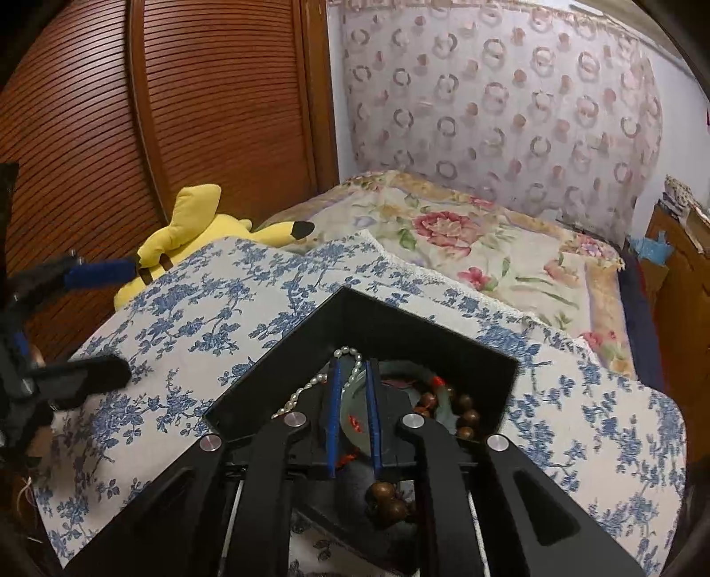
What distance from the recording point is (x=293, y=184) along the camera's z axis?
1119mm

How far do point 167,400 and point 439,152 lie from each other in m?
2.00

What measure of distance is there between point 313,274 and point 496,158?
1.78m

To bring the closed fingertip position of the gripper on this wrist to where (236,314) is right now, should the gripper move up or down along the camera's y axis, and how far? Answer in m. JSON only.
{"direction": "up", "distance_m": 0.021}

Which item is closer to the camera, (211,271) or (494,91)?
(211,271)

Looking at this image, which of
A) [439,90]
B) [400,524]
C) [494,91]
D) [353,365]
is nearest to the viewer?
[400,524]

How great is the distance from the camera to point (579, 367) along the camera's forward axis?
17.7 cm

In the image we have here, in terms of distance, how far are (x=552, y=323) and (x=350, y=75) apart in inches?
82.55

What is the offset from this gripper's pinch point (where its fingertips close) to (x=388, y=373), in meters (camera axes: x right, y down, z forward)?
(0.024, 0.018, 0.065)

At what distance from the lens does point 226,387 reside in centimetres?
19.7

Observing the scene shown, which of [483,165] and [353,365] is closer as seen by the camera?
[353,365]

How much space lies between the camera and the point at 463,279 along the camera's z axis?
71.0 cm

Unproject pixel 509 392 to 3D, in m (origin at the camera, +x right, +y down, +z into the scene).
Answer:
(0.081, 0.048, 0.120)

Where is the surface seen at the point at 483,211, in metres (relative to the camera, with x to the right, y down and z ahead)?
(0.551, -0.371, 1.024)

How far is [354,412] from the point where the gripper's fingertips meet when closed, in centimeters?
6.1

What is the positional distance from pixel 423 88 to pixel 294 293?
189.3 centimetres

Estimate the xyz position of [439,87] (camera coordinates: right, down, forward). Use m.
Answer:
(0.567, -1.411, 1.345)

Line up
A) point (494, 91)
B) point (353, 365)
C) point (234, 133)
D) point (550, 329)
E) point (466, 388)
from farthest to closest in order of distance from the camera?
1. point (494, 91)
2. point (234, 133)
3. point (550, 329)
4. point (353, 365)
5. point (466, 388)

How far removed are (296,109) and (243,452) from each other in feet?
4.09

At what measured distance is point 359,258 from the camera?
0.68m

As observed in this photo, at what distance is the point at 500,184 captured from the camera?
156.3 cm

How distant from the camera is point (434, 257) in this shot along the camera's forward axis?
792 mm

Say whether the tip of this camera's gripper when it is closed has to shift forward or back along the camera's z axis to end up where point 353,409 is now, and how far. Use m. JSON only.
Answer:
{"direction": "forward", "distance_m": 0.047}

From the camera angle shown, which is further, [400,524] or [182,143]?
[182,143]

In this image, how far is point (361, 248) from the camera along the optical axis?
71.7 cm

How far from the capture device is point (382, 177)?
3.923 ft

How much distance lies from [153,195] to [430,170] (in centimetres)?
176.2
